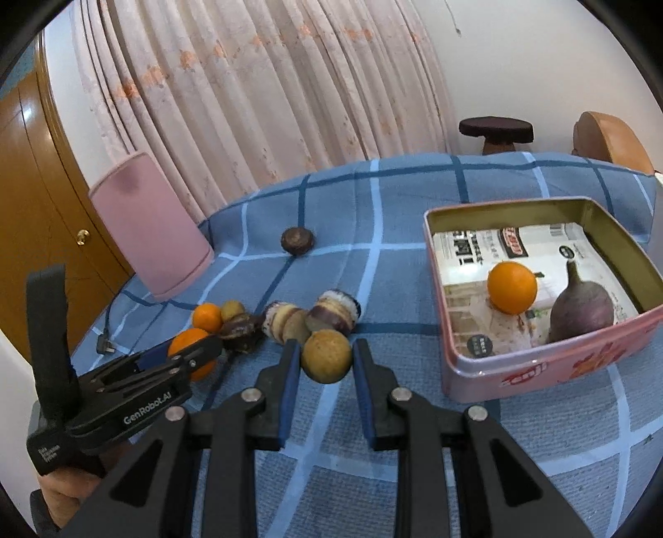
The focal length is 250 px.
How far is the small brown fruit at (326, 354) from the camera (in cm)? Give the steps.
Physical span ≈ 2.5 cm
Edges: (326, 329), (326, 384)
Span in the image = 384 − 329 = 55 px
Depth = focal length × physical span / span in the image = 250 × 2.5 / 55 = 11.4 cm
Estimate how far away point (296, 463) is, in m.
0.125
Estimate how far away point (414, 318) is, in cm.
18.2
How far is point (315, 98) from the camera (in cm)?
105.4
